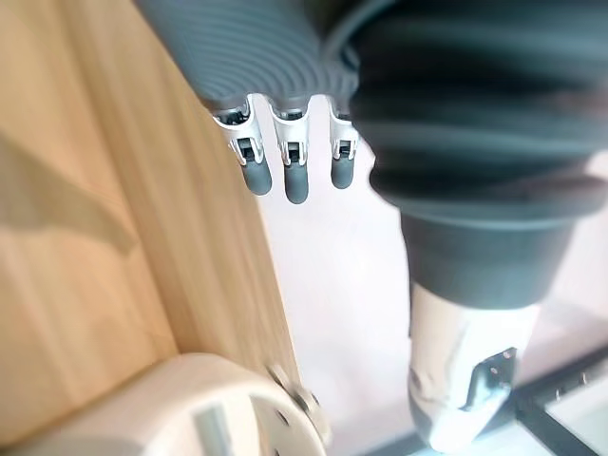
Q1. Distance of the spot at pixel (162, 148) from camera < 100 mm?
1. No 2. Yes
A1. 1. No

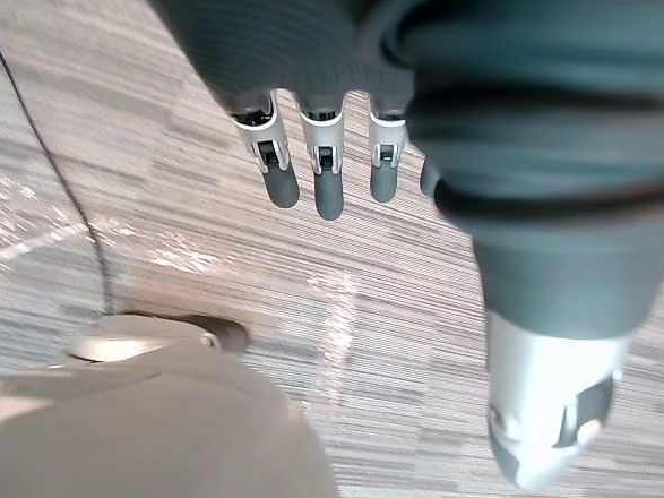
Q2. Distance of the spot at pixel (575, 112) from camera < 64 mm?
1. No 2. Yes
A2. 2. Yes

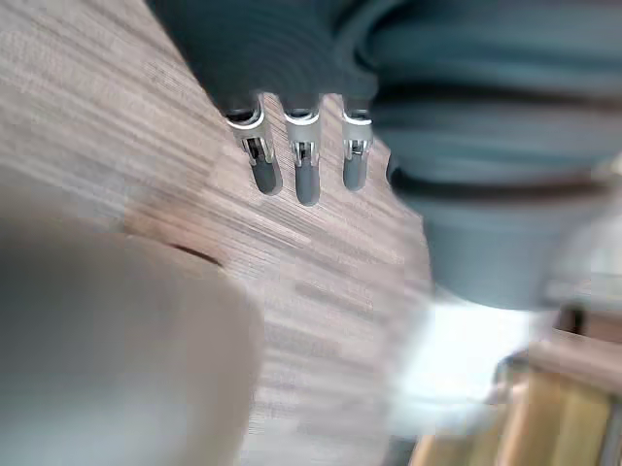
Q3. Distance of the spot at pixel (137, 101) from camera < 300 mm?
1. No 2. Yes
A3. 1. No

